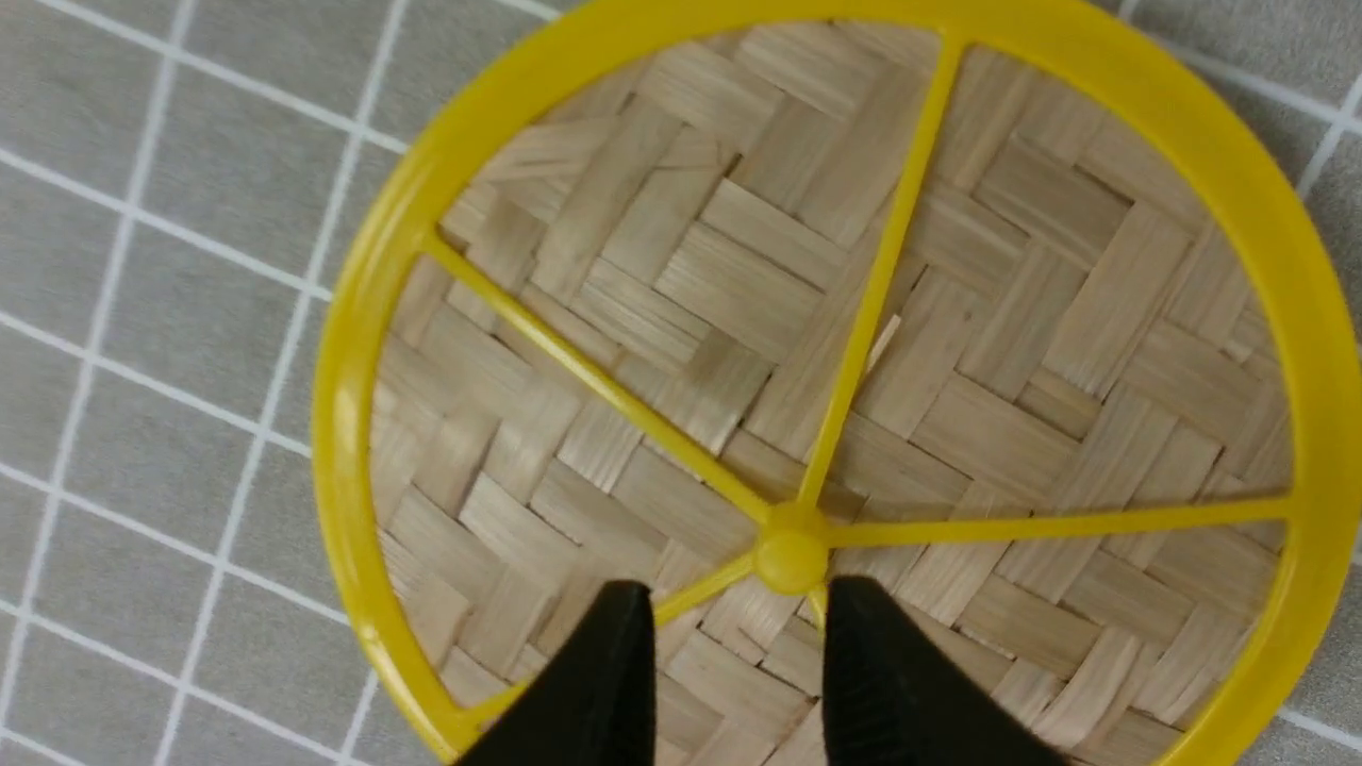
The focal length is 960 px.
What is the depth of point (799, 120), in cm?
18.9
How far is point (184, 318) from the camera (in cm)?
24.0
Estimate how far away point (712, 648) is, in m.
0.210
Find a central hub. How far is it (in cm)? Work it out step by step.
Position in the image: (792, 549)
Endpoints: (791, 509), (791, 594)
Apparent size = 594 - 509 = 85 px
True size ≈ 1.7 cm
Depth = focal length * true size / apparent size = 960 * 1.7 / 85 = 19.2 cm
